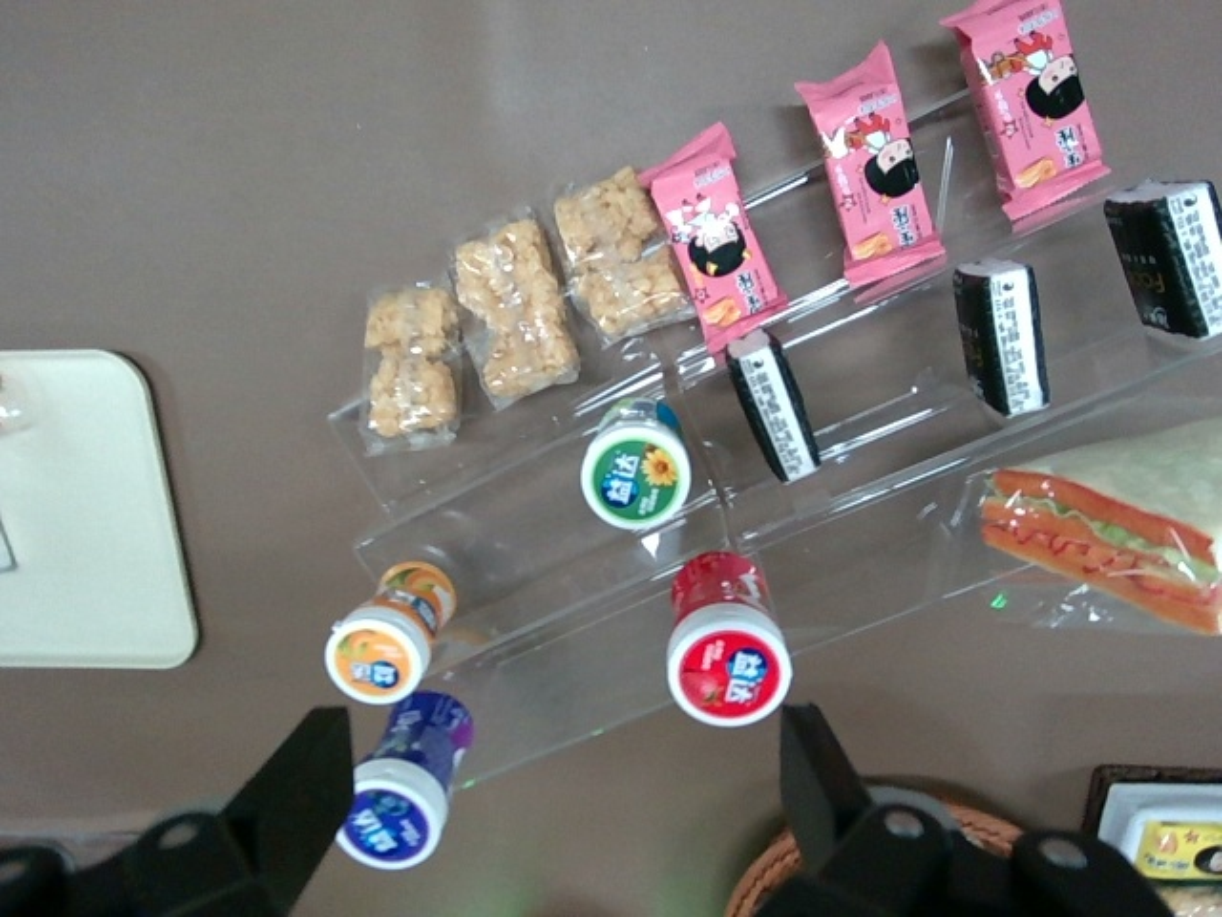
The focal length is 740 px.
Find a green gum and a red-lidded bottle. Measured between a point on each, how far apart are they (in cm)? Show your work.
Green gum: pixel (636, 472), depth ~ 37.0 cm
Red-lidded bottle: pixel (726, 656), depth ~ 32.5 cm
Gap in the image plane ~ 8.9 cm
Depth gap = 37.0 - 32.5 = 4.5 cm
Straight-line distance = sqrt(gap in the image plane**2 + depth gap**2) = sqrt(8.9**2 + 4.5**2) = 10.0 cm
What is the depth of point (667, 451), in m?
0.366
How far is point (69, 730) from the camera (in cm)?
64.3
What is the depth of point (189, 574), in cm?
59.3
